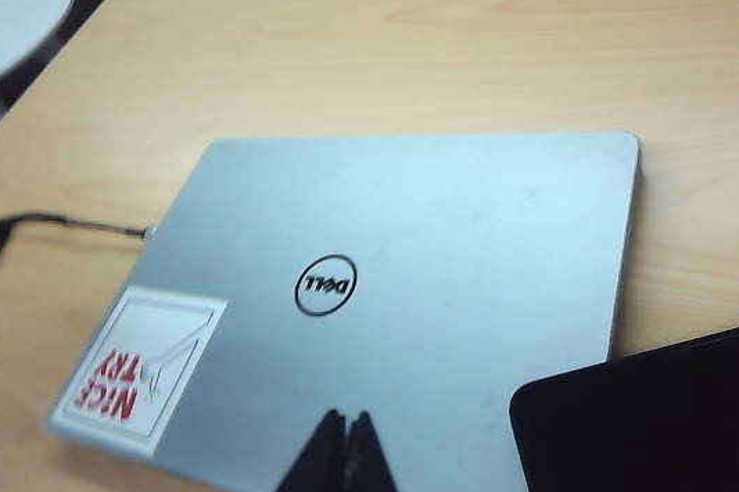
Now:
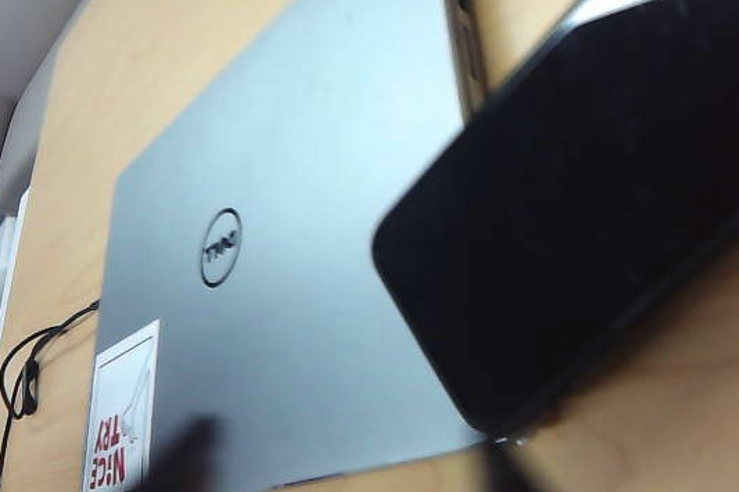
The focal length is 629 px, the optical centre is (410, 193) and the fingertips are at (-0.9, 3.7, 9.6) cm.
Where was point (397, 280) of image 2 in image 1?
[526, 436]
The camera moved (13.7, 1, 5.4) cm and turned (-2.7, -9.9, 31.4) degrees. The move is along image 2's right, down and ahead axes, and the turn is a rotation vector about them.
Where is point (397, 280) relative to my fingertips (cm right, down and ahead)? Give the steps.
Match in image 1: (526, 436)
Lens distortion: small
Corrected for the turn = (526, 436) rotated by (2.7, 9.9, -31.4) degrees = (745, 288)
Parallax in x = 745 - 397 = 348 px
Pixels from centre = 745 - 410 = 335 px
Depth = (focal length · move right - pixels from centre · move ahead) / parallax = (629 · 13.7 - 335 · 5.4) / 348 = (8617.3 - 1809) / 348 = 6808.3 / 348 = 19.6 cm
Right of the camera = (x - centre x) · depth / focal length = (397 - 410) · 19.6 / 629 = -0.4 cm
Down from the camera = (y - centre y) · depth / focal length = (280 - 193) · 19.6 / 629 = 2.7 cm
Offset = (right, down, depth) - fingertips = (-0.4, 2.7, 19.6) - (-0.9, 3.7, 9.6) = (0.5, -1.0, 10.0) cm
Would closing now pinch that exact spot? no
